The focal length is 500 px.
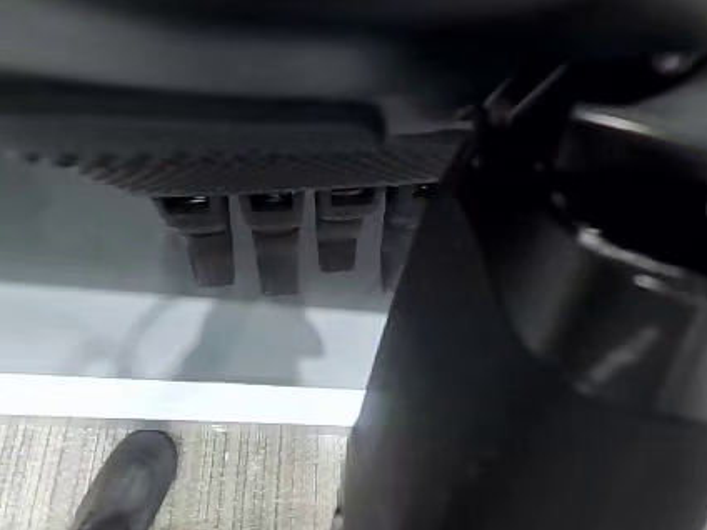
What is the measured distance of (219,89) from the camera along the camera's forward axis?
5.8 cm

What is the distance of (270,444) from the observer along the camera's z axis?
0.542 meters

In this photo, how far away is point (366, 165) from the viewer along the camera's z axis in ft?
0.267

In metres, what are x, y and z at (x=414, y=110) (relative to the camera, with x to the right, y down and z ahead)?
(0.007, -0.019, 0.062)

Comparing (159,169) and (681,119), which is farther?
(159,169)

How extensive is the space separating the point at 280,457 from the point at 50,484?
0.222 m

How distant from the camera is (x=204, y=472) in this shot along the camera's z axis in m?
0.518

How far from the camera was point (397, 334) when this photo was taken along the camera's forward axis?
0.240ft

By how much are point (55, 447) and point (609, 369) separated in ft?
1.855

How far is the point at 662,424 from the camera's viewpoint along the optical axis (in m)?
0.050

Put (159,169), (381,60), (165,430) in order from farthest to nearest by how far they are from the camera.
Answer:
(165,430), (159,169), (381,60)

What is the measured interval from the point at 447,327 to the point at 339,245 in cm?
8.1

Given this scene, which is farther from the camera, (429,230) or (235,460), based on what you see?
(235,460)

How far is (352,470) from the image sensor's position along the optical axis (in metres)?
0.086

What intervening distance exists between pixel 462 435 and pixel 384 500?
2.2 centimetres

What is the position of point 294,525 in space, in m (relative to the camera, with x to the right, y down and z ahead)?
(-0.061, 0.263, 0.528)

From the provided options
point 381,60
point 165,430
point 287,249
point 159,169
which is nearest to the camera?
point 381,60

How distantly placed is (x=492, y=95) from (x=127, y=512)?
1.745ft

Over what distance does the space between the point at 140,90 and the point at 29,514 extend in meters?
0.557

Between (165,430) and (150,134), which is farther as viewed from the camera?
(165,430)

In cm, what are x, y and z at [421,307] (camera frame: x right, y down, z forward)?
(0.9, 0.5, 6.8)

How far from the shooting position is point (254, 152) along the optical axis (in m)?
0.076

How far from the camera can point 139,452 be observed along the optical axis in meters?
0.495
